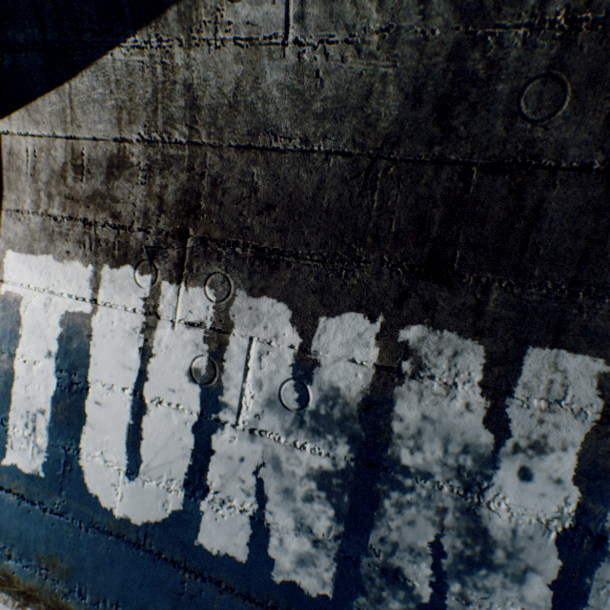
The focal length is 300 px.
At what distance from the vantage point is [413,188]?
96 centimetres

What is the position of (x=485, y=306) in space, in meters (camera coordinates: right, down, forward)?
(0.55, 0.00, 0.93)

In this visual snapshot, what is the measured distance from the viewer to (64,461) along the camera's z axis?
53.7 inches

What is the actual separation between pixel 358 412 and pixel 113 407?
3.36 feet

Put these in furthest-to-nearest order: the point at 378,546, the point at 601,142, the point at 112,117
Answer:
the point at 112,117
the point at 378,546
the point at 601,142

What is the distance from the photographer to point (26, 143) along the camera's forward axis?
1361 mm

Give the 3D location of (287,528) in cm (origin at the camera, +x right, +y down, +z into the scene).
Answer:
(-6, 81, 110)

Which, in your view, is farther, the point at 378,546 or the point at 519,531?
the point at 378,546

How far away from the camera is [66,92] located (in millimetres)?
1253

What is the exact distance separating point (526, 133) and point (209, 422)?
140 centimetres

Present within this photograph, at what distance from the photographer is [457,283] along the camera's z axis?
945 mm

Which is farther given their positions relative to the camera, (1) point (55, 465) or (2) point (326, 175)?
(1) point (55, 465)

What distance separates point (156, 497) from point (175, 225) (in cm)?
110

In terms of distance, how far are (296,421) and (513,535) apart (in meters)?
0.73

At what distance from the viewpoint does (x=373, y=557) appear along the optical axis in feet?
3.37

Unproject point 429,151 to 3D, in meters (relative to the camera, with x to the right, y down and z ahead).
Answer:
(0.38, -0.47, 0.94)

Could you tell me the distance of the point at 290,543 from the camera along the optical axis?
1.10m

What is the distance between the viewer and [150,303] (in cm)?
123

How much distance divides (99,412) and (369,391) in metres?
1.15

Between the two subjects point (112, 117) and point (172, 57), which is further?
point (112, 117)

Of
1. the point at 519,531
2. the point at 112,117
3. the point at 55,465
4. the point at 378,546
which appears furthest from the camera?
the point at 55,465

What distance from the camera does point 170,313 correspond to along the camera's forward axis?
3.96 ft

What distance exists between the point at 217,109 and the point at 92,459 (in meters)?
1.52
